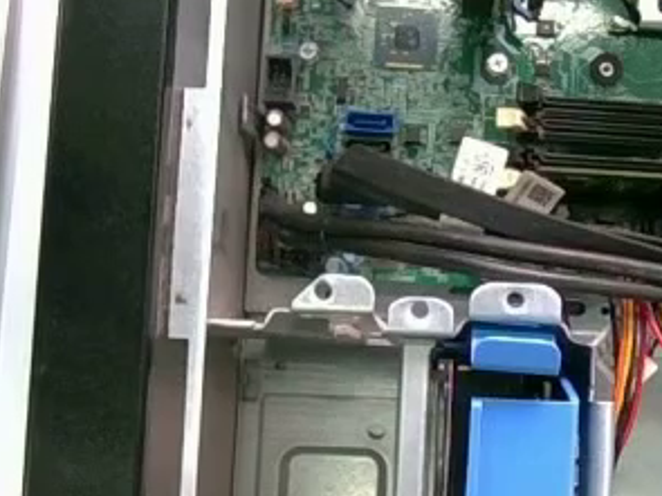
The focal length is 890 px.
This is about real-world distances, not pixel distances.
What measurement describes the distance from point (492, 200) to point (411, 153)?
7.9 cm

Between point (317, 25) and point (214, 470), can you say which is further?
point (317, 25)

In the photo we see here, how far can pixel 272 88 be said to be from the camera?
317 millimetres

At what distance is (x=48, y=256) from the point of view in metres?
0.157

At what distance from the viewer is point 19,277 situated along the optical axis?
1.116ft

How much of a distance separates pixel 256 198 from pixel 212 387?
6.9 cm

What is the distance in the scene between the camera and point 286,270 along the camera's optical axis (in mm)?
311

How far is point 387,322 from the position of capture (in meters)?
0.171

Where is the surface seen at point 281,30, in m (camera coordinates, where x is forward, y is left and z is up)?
(0.323, 0.016, 0.075)

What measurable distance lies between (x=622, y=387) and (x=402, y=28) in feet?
0.494

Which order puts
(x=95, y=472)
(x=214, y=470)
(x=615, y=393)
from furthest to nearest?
(x=214, y=470), (x=615, y=393), (x=95, y=472)

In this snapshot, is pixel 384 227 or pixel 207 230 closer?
pixel 207 230

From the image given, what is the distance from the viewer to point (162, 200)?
6.23 inches

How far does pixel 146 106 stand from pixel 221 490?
0.567 feet

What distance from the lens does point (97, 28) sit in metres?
0.161

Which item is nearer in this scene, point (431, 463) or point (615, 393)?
point (431, 463)

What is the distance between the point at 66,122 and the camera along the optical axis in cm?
15.9

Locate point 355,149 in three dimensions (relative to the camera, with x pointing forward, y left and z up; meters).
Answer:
(0.262, -0.008, 0.028)

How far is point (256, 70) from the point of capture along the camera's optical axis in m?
0.321

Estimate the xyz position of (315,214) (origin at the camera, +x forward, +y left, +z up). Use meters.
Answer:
(0.273, 0.004, 0.010)

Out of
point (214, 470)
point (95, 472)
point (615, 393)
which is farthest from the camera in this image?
point (214, 470)

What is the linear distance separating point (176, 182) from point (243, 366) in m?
0.169

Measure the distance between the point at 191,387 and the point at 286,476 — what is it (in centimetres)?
16.7
